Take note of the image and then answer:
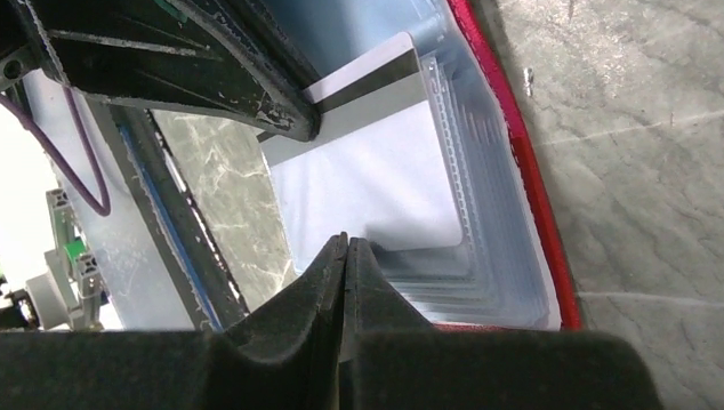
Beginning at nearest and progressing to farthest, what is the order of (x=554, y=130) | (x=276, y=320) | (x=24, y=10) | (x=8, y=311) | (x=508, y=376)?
(x=508, y=376) < (x=276, y=320) < (x=554, y=130) < (x=24, y=10) < (x=8, y=311)

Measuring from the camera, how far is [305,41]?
15.5 centimetres

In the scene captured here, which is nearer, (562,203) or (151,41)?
(562,203)

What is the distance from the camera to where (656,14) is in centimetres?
9.2

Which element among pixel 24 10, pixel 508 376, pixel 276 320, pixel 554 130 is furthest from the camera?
pixel 24 10

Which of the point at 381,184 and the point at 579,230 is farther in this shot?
the point at 381,184

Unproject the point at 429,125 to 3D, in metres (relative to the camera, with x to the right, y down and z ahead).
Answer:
(0.017, -0.020, 0.123)

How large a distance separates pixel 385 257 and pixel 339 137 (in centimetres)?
3.8

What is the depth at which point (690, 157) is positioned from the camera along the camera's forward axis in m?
0.096

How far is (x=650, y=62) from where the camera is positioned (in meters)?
0.096

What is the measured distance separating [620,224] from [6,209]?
2818 mm

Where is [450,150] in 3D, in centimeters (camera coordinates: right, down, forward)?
(2.2, -1.4, 12.5)

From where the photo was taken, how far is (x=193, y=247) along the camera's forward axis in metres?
0.360

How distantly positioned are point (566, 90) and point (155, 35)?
0.115 meters

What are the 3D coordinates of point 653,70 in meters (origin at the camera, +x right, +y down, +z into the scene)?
(0.058, -0.027, 0.096)

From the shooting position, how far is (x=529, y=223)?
0.410 feet

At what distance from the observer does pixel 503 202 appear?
125 millimetres

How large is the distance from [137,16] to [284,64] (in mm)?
45

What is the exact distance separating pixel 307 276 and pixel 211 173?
0.202m

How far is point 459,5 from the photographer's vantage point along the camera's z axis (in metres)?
0.119

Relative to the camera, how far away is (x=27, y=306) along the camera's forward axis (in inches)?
38.48

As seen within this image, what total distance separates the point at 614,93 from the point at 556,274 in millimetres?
47
